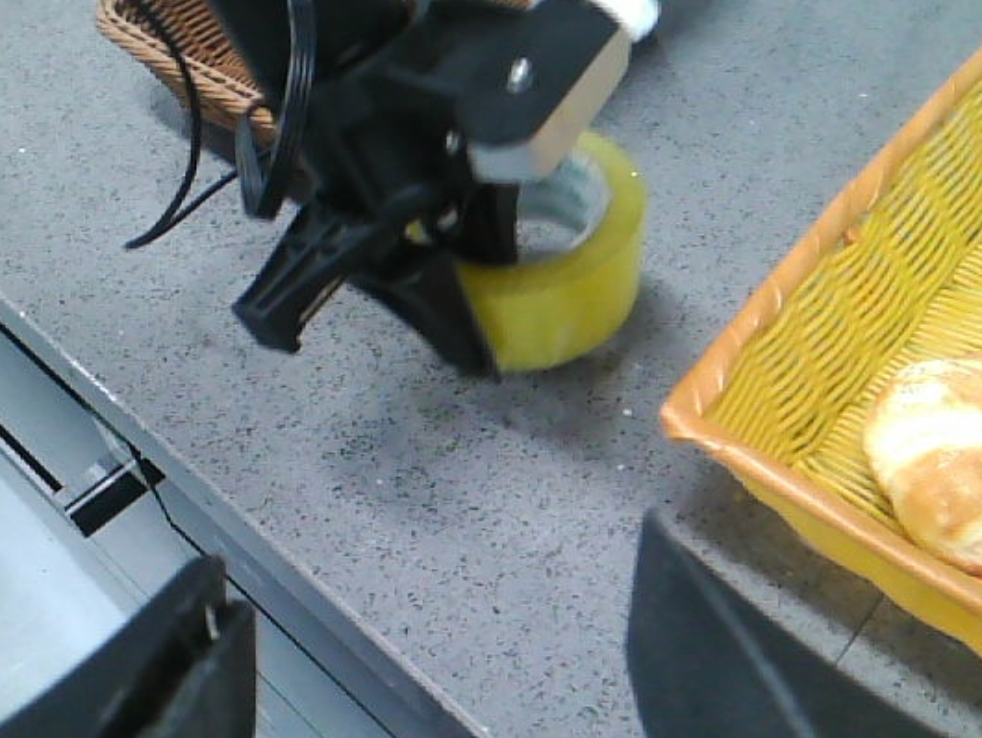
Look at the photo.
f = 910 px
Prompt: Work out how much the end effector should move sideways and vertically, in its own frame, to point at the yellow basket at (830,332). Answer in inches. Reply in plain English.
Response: Move 6.4 in right and 1.8 in down.

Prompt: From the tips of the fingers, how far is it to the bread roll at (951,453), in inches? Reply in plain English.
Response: roughly 10.4 in

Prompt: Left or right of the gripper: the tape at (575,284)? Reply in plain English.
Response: Going by the photo, right.

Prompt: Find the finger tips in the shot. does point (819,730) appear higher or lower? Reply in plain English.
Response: In the shot, point (819,730) appears lower than the finger tips.

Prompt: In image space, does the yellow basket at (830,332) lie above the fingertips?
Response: Yes.

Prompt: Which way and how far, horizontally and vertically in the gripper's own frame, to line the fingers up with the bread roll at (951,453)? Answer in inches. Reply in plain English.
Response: Go 6.9 in right and 2.6 in down.

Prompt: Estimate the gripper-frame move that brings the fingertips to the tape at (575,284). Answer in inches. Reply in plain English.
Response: The gripper should go 2.2 in right, 0.9 in down and 9.4 in forward.

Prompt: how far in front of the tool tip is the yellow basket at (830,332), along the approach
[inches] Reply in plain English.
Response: Something like 10.1 in.

